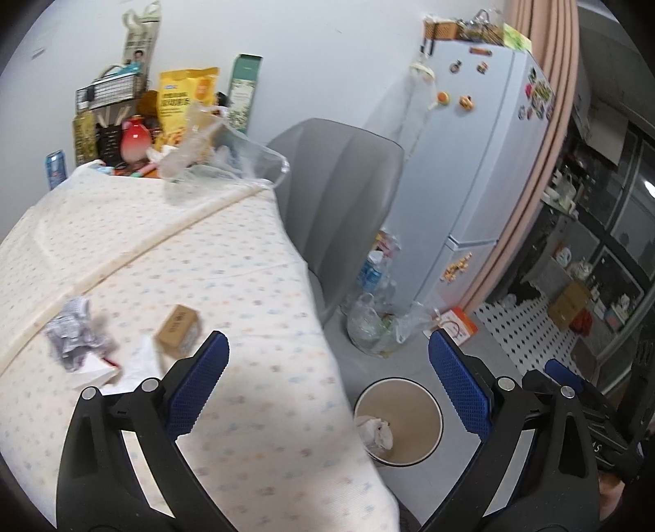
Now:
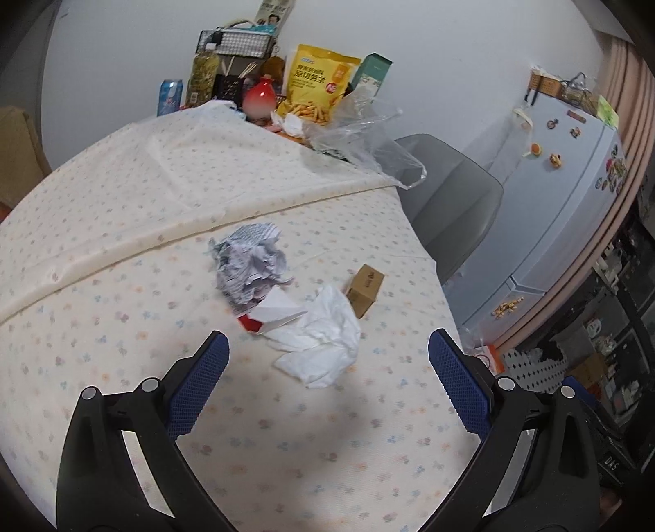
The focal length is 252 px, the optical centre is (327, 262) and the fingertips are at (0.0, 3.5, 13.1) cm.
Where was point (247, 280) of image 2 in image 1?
[63, 353]
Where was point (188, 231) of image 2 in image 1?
[53, 313]
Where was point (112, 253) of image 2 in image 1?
[13, 347]
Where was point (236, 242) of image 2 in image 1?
[58, 321]
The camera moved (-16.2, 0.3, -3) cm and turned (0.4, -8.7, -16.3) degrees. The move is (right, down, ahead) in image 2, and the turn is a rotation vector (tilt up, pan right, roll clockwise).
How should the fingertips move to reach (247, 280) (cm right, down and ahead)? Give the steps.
Same point in image 1: (63, 353)
Lens distortion: too large to triangulate
Depth by eye ~ 16.5 cm
Right of the camera ~ -5.4 cm
Down from the camera ~ 1.2 cm
Offset = (right, down, depth) - fingertips = (-5.4, 1.2, 16.5) - (0.0, 3.5, 13.1) = (-5.4, -2.3, 3.4) cm
Between the fingers? no
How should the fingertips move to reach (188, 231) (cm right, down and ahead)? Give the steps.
Same point in image 1: (53, 313)
Lens distortion: too large to triangulate
Depth by eye ~ 24.1 cm
Right of the camera ~ -15.0 cm
Down from the camera ~ -3.3 cm
Offset = (right, down, depth) - fingertips = (-15.0, -3.3, 24.1) - (0.0, 3.5, 13.1) = (-15.0, -6.8, 11.0) cm
Between the fingers? no
